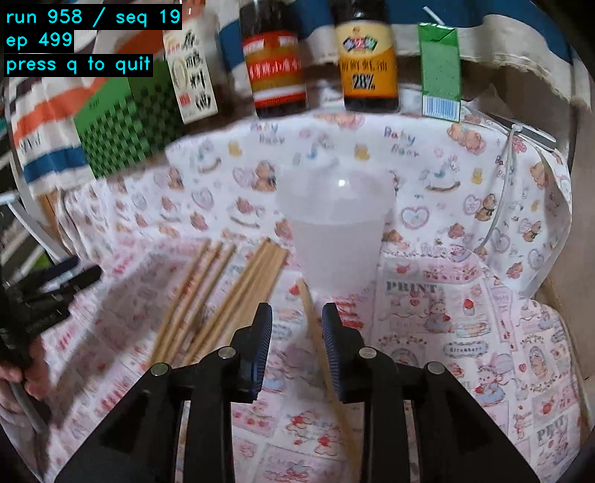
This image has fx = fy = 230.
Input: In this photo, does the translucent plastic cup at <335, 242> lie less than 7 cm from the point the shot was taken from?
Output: no
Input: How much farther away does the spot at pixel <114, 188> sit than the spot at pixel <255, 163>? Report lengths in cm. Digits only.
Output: 6.1
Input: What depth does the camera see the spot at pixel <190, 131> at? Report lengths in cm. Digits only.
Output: 25.1
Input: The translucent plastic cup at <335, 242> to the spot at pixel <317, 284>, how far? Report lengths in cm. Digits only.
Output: 6.8
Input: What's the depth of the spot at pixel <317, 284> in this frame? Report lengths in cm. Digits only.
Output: 20.8
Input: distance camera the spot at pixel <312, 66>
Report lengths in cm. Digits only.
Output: 23.7
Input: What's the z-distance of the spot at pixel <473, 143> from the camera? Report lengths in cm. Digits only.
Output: 15.7
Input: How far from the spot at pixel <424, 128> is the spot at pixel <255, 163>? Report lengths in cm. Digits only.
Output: 17.9
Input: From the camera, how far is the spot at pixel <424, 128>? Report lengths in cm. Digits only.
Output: 16.7
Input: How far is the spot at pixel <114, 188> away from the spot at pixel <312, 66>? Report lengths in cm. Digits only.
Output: 37.5
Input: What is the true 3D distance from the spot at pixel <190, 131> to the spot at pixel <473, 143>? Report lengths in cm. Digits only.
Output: 33.6
